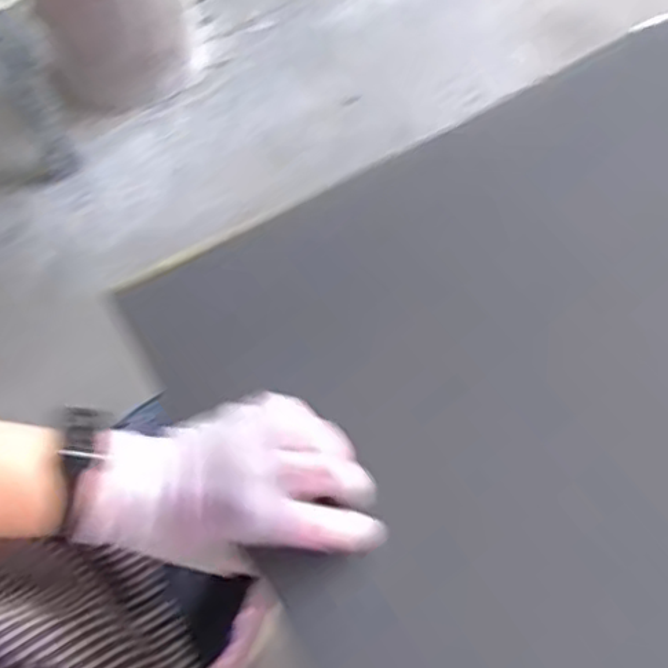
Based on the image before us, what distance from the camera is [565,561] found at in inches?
34.68

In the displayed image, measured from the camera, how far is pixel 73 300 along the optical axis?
4.368 feet

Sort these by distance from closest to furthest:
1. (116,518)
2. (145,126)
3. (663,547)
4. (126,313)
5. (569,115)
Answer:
(116,518) < (569,115) < (663,547) < (126,313) < (145,126)

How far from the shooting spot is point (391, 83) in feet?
4.760

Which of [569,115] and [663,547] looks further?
[663,547]

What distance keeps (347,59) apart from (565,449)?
0.939 meters

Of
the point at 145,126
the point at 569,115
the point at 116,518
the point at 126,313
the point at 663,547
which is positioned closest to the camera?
the point at 116,518

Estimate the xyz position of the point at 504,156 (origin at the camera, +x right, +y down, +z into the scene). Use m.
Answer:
(0.186, -0.193, 0.813)

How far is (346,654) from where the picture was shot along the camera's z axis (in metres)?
0.913

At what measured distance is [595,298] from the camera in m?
0.864

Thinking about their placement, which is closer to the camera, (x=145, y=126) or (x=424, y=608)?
(x=424, y=608)

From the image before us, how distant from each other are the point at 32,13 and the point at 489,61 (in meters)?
0.852

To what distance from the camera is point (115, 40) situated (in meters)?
1.338

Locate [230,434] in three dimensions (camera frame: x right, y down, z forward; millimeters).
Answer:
(-63, 59, 478)

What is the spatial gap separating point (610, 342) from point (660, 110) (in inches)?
10.22

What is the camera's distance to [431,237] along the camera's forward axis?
0.861 meters

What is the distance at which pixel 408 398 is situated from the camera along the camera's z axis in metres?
0.919

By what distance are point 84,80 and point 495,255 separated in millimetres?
896

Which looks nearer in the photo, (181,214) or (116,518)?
(116,518)

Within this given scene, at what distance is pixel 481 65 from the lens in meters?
1.460

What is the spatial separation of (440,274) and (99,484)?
20.74 inches

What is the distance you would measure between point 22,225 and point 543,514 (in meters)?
1.033

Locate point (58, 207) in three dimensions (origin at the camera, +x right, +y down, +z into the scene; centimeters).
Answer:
(-50.7, -23.4, 138.7)
